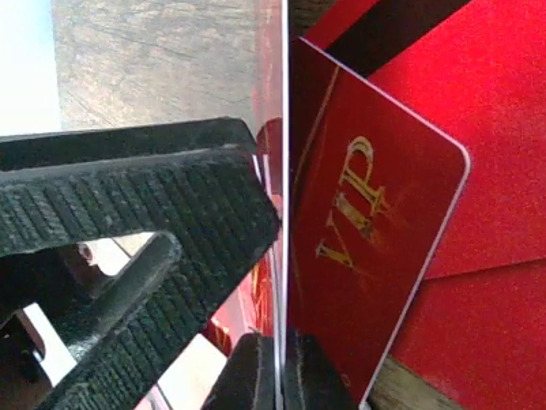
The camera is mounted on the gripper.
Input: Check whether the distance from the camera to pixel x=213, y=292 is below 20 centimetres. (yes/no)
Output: Yes.
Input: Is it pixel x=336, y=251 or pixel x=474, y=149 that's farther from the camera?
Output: pixel x=336, y=251
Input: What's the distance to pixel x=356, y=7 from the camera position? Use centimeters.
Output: It's about 9.4 centimetres away.
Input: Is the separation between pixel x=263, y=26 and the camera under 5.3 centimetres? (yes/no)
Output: No.
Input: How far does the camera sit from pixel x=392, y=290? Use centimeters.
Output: 9.5 centimetres or so.
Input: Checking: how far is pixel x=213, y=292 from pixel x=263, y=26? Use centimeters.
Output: 6.5 centimetres
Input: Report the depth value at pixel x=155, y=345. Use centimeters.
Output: It's 7.8 centimetres away.
